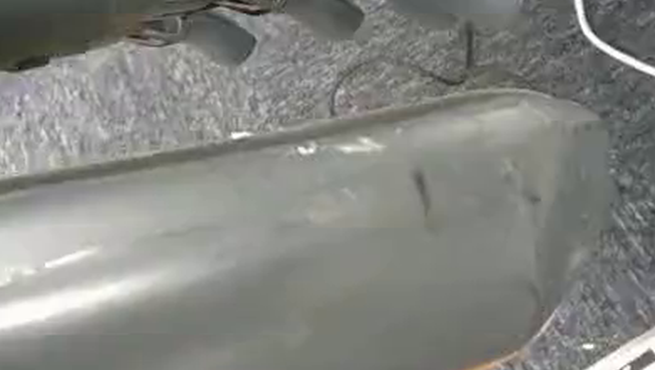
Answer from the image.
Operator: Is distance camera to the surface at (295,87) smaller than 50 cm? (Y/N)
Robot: N
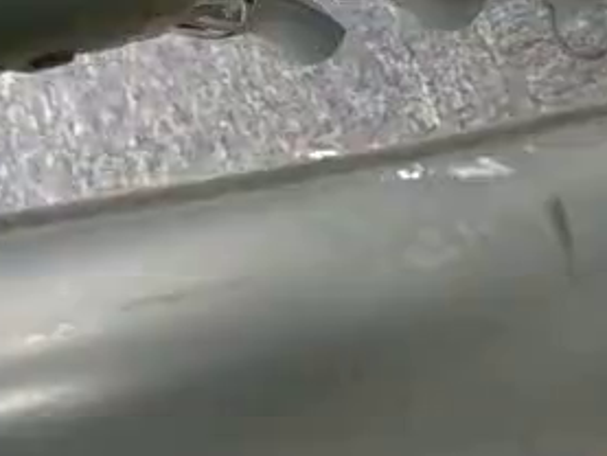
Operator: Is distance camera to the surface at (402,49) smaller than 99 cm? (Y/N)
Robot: Y
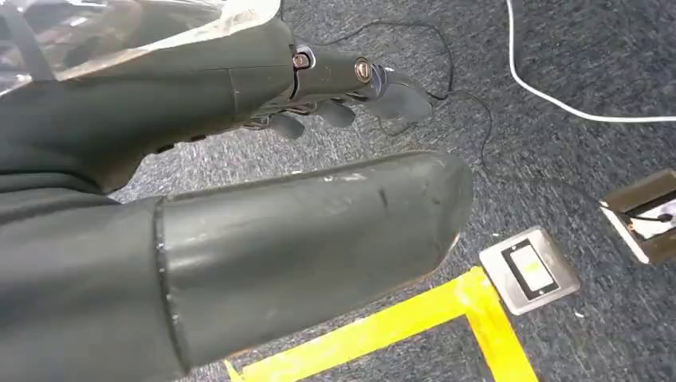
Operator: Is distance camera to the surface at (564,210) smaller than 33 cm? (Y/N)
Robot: N
